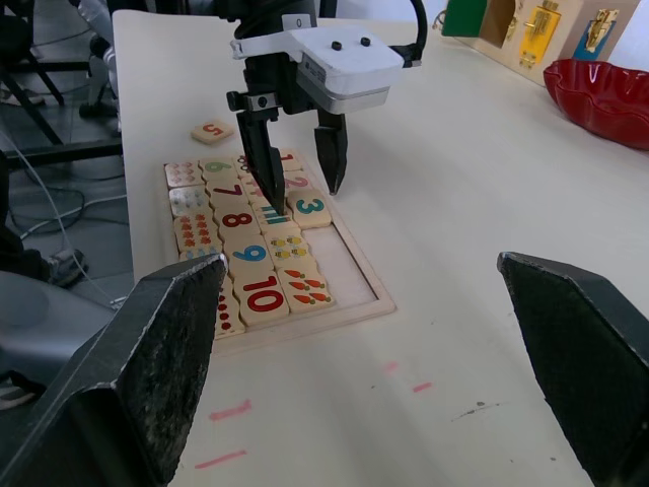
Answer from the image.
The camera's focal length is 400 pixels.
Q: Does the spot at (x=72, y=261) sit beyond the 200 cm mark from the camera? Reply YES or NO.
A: NO
